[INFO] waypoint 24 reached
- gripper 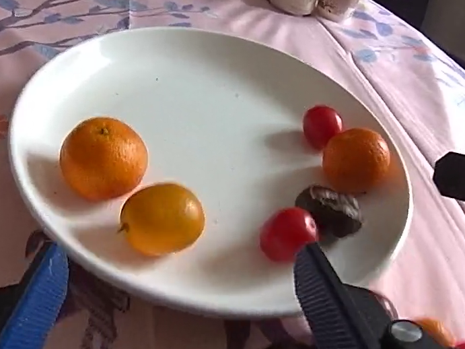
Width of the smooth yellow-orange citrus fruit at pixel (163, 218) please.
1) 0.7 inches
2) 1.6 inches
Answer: 2) 1.6 inches
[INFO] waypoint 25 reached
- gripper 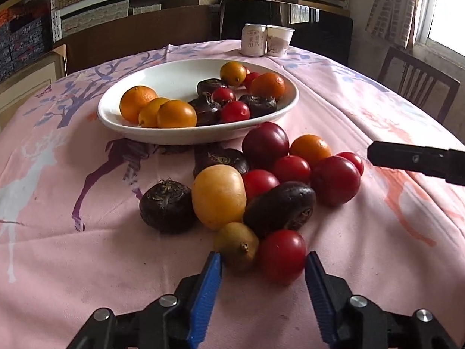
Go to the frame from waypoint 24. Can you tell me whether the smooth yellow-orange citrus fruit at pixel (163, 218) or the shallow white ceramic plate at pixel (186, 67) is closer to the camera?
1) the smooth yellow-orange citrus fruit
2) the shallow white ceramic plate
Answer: 1) the smooth yellow-orange citrus fruit
